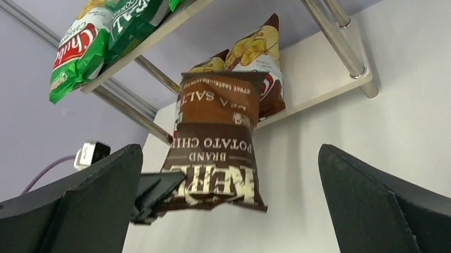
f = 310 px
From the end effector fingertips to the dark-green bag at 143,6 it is 40 centimeters.
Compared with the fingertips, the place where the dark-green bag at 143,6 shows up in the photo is higher.
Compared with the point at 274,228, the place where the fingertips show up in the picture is higher.
